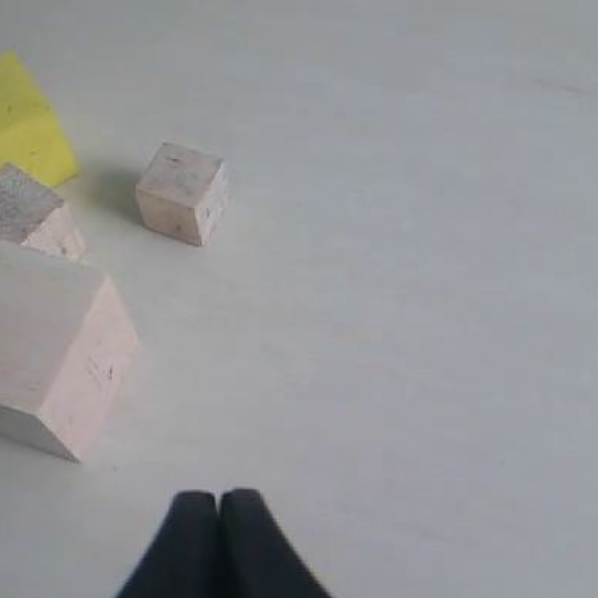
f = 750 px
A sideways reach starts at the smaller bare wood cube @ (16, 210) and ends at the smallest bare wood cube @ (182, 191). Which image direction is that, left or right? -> right
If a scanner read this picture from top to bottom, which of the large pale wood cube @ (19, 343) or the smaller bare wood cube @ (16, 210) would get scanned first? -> the smaller bare wood cube
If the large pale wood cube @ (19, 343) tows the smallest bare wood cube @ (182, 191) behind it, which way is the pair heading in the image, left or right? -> left
